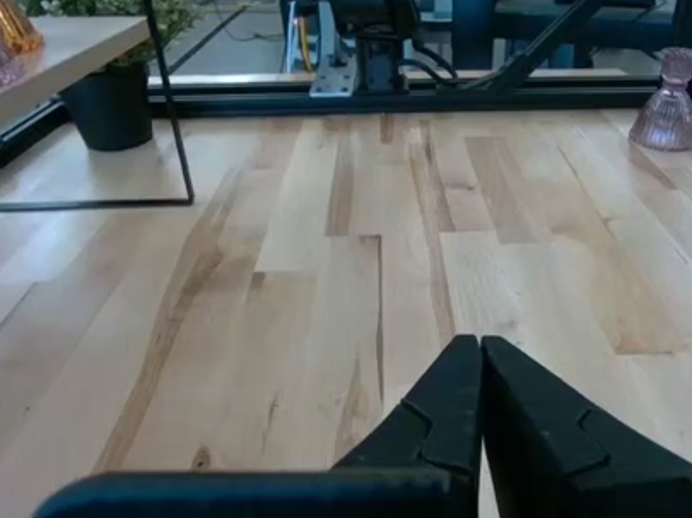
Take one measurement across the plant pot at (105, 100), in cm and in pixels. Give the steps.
Physical size ~ 7.1 cm
Edge pixels: (72, 119), (146, 100)
Apparent size = sqrt((146 - 72)**2 + (119 - 100)**2) = 76 px
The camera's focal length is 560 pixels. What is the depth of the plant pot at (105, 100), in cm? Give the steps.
Distance from the camera = focal length * physical size / apparent size = 560 * 7.1 / 76 = 52.3 cm
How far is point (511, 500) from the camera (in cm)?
8.0
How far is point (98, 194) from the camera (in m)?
0.48
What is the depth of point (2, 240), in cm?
41.6
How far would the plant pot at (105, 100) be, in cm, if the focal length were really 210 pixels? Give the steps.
Distance from the camera = focal length * physical size / apparent size = 210 * 7.1 / 76 = 19.6 cm
